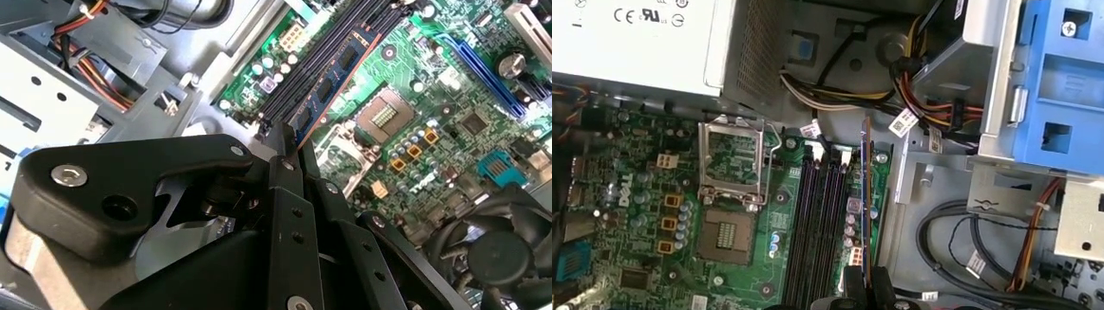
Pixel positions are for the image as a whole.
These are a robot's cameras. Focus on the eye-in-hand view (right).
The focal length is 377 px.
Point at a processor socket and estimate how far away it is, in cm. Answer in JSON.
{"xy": [731, 233], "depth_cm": 29.5}
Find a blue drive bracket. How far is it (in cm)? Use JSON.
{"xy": [1077, 72], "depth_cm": 14.6}
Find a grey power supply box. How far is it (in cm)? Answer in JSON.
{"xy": [631, 6], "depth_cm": 14.8}
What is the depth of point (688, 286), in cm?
29.7
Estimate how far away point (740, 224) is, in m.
0.292
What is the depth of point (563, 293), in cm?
28.1
